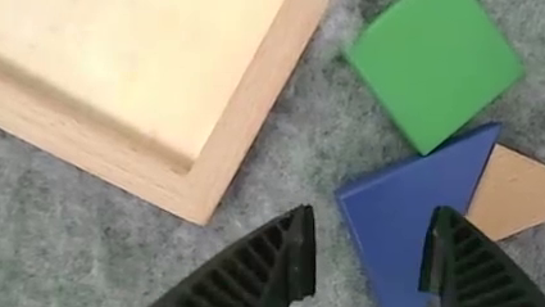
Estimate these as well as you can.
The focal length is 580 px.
For a two-finger grasp, how wide is the green square at (x=434, y=57) (cm)?
=> Approx. 3.6 centimetres.
How far would I have to move to get from the blue triangle at (x=387, y=207) to the green square at (x=434, y=57) in a straight line (cm)?
=> Approx. 4.1 centimetres.
